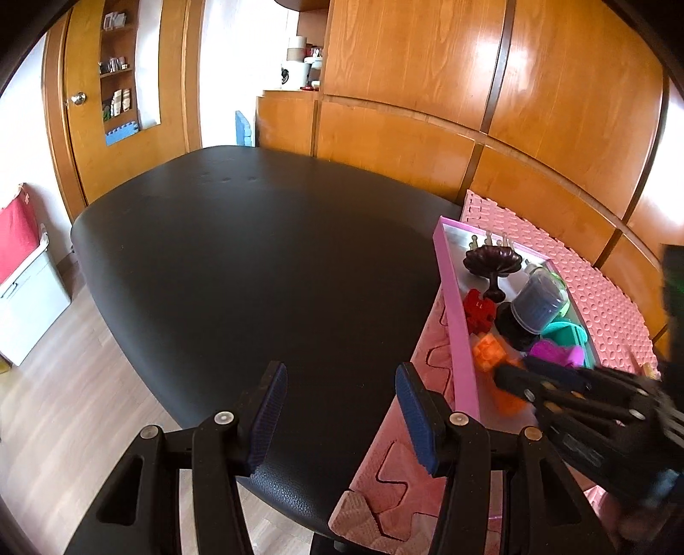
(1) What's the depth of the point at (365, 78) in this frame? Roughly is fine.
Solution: approx. 421 millimeters
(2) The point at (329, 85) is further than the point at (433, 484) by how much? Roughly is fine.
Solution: approx. 341 millimeters
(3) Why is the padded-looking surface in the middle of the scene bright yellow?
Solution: It isn't yellow; the surface is black.
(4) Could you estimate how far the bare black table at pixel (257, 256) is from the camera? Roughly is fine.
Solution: approx. 287 millimeters
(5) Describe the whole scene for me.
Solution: A large black surface with a rounded edge fills the middle of a room with wooden cabinets and a light wood-look floor. On the right, a pink-edged tray of small colourful items sits on pink foam mats, with black gripper parts nearby. A wooden door with small shelves of items is at the back left, near a pale bin with something red on top.
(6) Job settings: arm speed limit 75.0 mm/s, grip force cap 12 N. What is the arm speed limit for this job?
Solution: 75.0 mm/s
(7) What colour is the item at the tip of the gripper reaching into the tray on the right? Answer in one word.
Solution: Orange
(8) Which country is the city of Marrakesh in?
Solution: Morocco
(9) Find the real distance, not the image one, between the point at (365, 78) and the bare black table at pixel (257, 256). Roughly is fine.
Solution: approx. 473 millimeters
